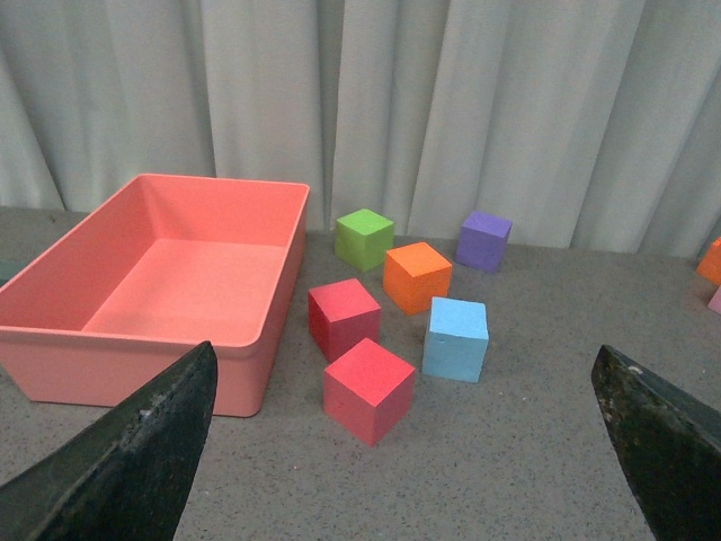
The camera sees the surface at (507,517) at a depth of 35.5 cm.
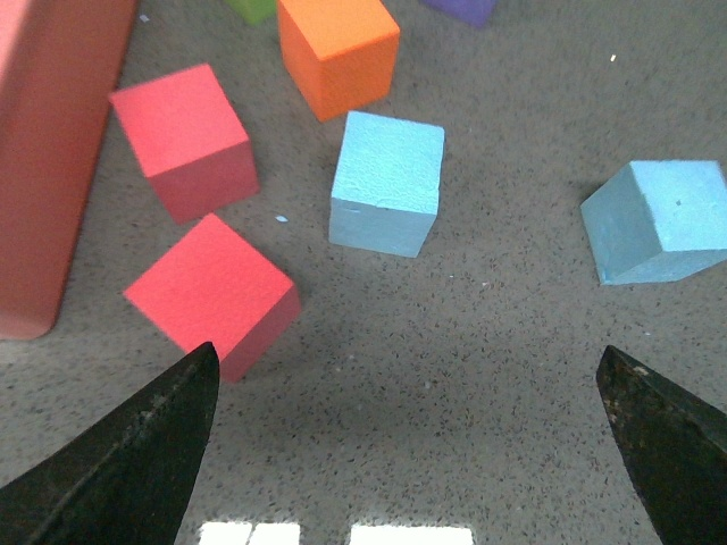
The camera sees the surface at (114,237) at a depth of 28.4 cm.
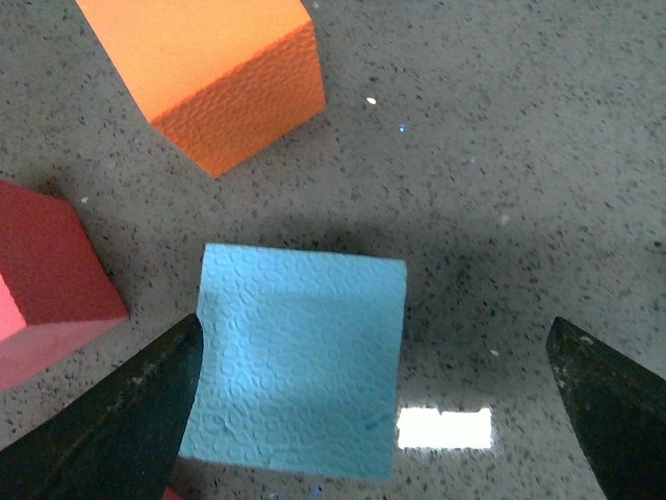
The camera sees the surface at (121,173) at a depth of 18.3 cm.
